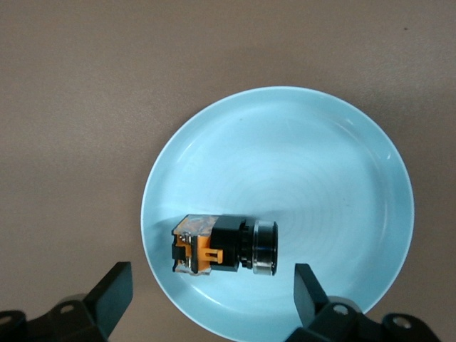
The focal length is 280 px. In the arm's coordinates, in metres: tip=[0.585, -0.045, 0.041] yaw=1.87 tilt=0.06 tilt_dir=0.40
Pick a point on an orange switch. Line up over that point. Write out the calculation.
Orange switch: pixel (214, 246)
Spot straight below the gripper: (213, 270)
Gap right in the image ≈ 0.000 m
Gap up in the image ≈ 0.017 m
Image right, in the arm's axes = (cos(yaw), sin(yaw)) = (cos(1.87), sin(1.87)) = (-0.295, 0.956)
Image up, in the arm's axes = (-sin(yaw), cos(yaw)) = (-0.956, -0.295)
Move = gap right × image right + gap up × image up = 0.000 × (-0.295, 0.956) + 0.017 × (-0.956, -0.295) = (-0.016, -0.005) m
New position = tip + move = (0.585, -0.045) + (-0.016, -0.005) = (0.569, -0.050) m
Distance to move = √((-0.016)² + (-0.005)²) = 0.017 m
Already lined up (within 0.02 m)? 0.017 < 0.02, so yes
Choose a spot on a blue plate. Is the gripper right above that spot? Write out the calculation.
Blue plate: pixel (320, 164)
Spot straight below the gripper: (213, 270)
Gap right in the image ≈ 0.075 m
Gap up in the image ≈ 0.064 m
Image right, in the arm's axes = (cos(yaw), sin(yaw)) = (cos(1.87), sin(1.87)) = (-0.295, 0.956)
Image up, in the arm's axes = (-sin(yaw), cos(yaw)) = (-0.956, -0.295)
Move = gap right × image right + gap up × image up = 0.075 × (-0.295, 0.956) + 0.064 × (-0.956, -0.295) = (-0.083, 0.053) m
New position = tip + move = (0.585, -0.045) + (-0.083, 0.053) = (0.502, 0.008) m
Distance to move = √((-0.083)² + 0.053²) = 0.098 m
Lined up (within 0.02 m)? 0.098 ≥ 0.02, so no
